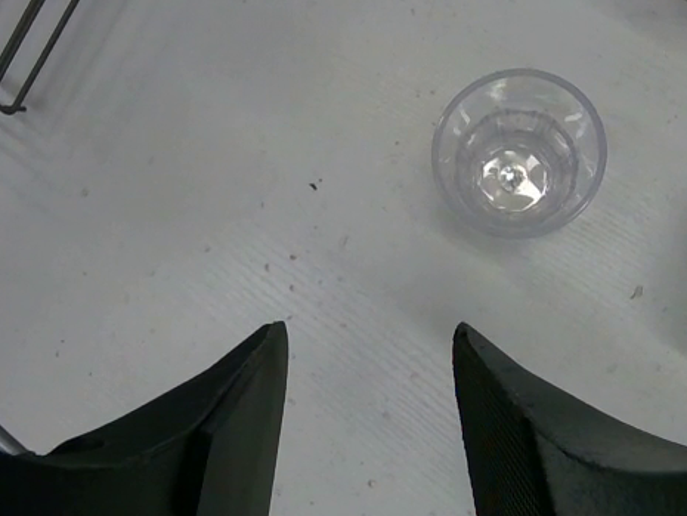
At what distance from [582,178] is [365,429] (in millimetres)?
164

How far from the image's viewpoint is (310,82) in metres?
0.309

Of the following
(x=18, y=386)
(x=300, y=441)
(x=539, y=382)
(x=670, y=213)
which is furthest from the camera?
(x=18, y=386)

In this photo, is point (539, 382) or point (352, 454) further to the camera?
point (352, 454)

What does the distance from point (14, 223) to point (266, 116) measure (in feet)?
0.568

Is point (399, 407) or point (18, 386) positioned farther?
point (18, 386)

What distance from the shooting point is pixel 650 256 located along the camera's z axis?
26.1cm

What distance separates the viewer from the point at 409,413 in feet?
0.954

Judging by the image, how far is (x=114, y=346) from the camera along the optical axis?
1.110 ft

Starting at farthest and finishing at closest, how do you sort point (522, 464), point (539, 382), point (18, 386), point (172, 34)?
point (18, 386) > point (172, 34) > point (539, 382) > point (522, 464)

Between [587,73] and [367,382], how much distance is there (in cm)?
18.6

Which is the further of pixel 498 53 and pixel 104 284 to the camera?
pixel 104 284

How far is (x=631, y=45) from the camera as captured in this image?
26.5 centimetres

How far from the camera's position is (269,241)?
31.3 centimetres

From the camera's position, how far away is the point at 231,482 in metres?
0.091

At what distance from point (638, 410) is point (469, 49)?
7.53 inches

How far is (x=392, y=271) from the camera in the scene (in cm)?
29.4

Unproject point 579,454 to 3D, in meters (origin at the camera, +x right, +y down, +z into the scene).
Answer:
(0.027, 0.022, 0.064)

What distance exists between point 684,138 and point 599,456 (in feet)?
0.809

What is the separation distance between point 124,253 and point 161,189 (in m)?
0.043

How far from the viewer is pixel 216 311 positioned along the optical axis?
0.321 meters

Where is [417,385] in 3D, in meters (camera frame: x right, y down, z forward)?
(0.037, 0.064, 0.290)

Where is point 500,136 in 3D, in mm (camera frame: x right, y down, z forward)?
(77, -59, 281)
